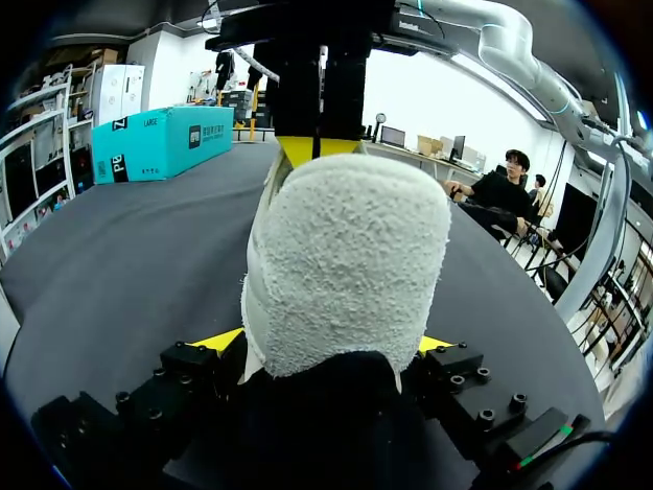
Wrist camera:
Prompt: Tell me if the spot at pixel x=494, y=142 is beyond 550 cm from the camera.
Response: No

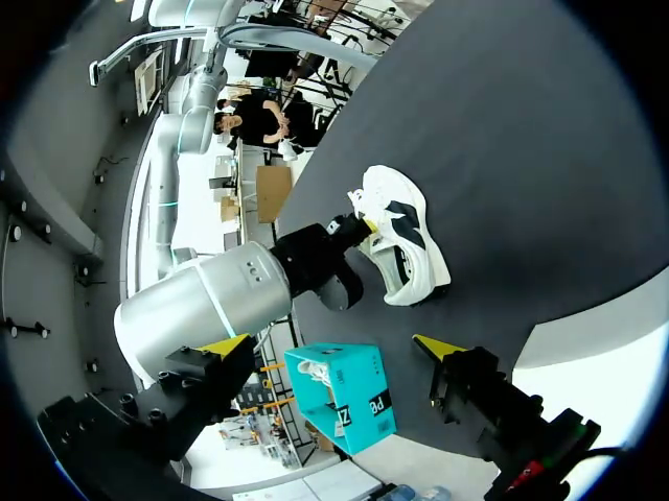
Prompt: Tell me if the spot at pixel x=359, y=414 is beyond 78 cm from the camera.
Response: No

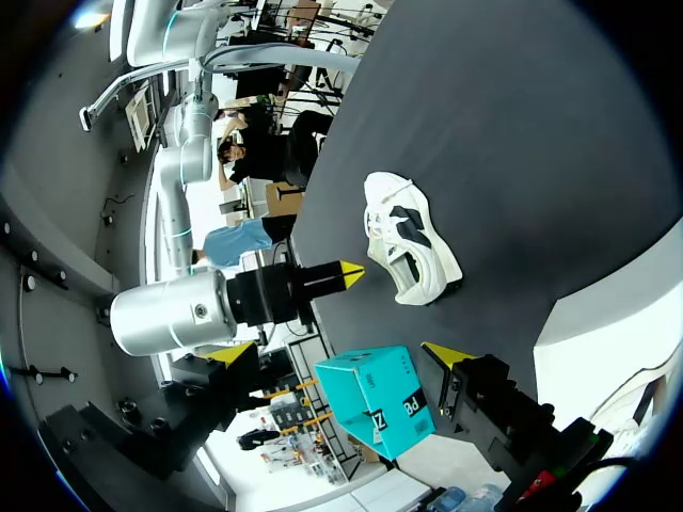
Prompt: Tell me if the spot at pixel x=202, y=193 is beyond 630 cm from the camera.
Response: No

